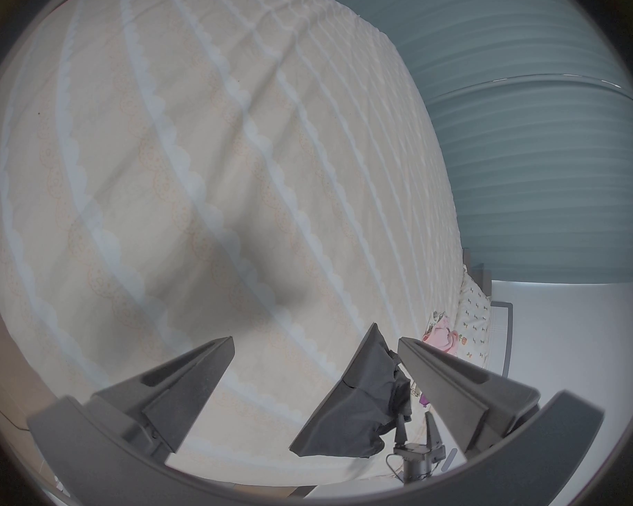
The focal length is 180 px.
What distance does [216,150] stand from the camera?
12.4 centimetres

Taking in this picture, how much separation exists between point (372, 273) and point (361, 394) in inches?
7.49

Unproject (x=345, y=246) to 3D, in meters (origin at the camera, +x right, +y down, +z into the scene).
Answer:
(0.037, -0.009, 0.229)

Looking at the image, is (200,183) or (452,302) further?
(452,302)

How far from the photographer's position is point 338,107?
22.7 centimetres

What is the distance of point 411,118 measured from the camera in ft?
1.571

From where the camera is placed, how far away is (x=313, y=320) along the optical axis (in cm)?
19.5

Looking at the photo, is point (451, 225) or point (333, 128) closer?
point (333, 128)

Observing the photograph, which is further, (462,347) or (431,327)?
(462,347)

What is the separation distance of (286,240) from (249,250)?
4.0cm

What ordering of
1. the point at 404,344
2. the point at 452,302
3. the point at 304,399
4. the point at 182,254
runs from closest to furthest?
the point at 404,344, the point at 182,254, the point at 304,399, the point at 452,302

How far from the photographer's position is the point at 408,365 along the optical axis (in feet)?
0.256

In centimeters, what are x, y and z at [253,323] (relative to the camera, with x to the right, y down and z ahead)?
(-5.6, 6.3, 14.9)

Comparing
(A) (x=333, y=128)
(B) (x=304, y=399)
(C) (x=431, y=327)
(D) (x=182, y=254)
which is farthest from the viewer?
(C) (x=431, y=327)

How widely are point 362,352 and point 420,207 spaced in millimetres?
395

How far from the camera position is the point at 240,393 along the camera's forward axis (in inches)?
5.27

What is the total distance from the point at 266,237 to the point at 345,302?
0.443 feet

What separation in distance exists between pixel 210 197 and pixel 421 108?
1.020 m

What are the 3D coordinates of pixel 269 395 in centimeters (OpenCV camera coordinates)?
(-4.9, 15.1, 15.4)

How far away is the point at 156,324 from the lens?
96 mm

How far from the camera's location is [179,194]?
10.9cm

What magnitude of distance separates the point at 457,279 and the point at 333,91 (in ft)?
3.889

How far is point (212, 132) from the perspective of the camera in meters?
0.120
